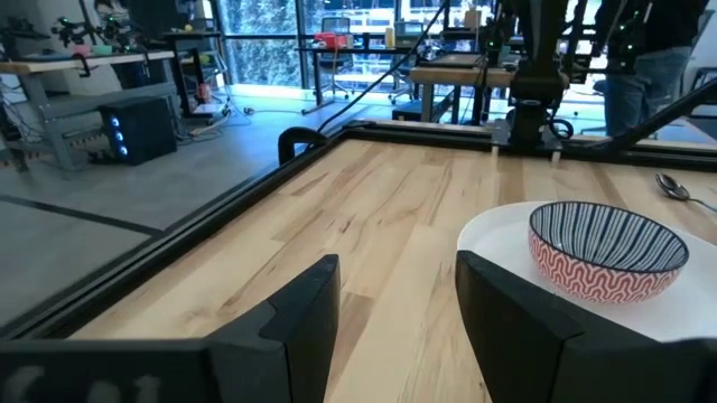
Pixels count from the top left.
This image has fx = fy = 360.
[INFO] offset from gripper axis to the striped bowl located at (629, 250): Right by 24.3 centimeters; down by 10.1 centimeters.
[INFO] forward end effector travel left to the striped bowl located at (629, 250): 21.2 centimeters.
